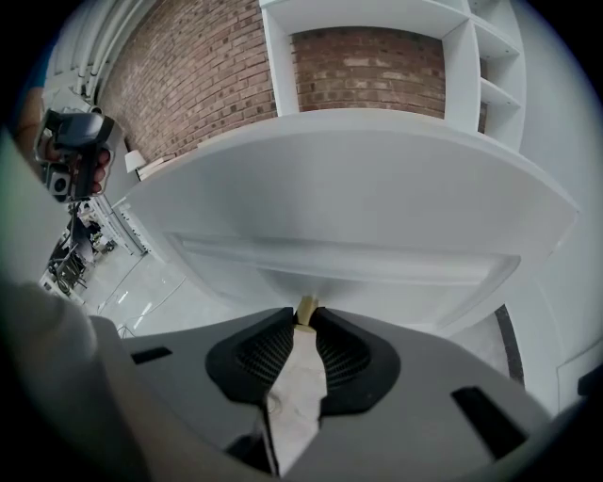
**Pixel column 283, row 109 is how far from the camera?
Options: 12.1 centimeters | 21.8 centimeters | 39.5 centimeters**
39.5 centimeters

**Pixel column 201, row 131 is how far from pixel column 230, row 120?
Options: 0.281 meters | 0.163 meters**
0.281 meters

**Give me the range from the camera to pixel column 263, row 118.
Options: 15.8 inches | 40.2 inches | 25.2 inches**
25.2 inches

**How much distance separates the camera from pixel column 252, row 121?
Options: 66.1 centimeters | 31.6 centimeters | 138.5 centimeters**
66.1 centimeters

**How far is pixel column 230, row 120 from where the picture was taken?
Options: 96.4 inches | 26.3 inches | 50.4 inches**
26.3 inches

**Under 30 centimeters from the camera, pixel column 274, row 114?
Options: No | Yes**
No

